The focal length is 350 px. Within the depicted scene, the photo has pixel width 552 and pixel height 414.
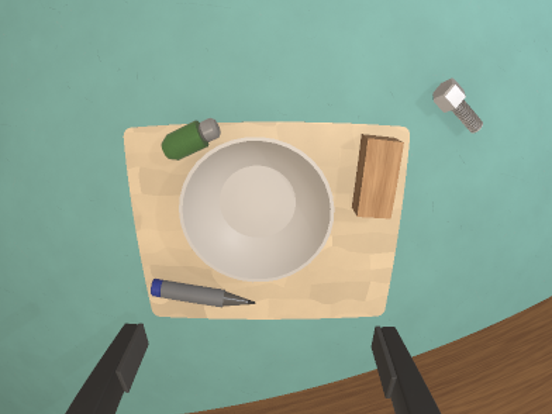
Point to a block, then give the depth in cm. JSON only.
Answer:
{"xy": [376, 176], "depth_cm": 28.0}

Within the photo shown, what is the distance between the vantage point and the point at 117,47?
0.859ft

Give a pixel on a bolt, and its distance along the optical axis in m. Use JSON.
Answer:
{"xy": [454, 100], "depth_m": 0.255}

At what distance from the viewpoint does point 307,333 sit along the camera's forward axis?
1.200 ft

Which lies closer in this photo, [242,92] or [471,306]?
[242,92]

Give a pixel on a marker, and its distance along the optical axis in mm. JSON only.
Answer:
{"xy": [196, 293], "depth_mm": 328}

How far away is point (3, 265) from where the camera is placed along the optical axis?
0.337 metres

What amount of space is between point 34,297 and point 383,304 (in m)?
0.414

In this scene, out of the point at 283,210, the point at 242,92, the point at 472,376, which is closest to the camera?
the point at 242,92

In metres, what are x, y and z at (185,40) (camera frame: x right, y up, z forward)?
(-0.075, 0.138, 0.262)

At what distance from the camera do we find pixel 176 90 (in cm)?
27.7

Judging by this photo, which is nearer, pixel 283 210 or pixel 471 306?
pixel 283 210

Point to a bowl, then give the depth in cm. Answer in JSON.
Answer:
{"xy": [256, 209], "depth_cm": 31.0}

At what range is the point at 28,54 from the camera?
258 mm

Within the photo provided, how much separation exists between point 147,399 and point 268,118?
39.7cm

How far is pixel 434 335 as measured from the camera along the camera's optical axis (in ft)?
1.222

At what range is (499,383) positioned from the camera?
1.675 ft

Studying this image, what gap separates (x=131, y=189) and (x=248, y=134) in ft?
0.393

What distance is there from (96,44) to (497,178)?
1.305 ft

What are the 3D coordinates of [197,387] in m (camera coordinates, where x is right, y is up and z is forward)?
(-0.101, -0.229, 0.399)

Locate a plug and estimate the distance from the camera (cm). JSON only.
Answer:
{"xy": [190, 138], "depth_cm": 26.8}

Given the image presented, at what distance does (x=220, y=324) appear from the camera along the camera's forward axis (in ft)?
1.185
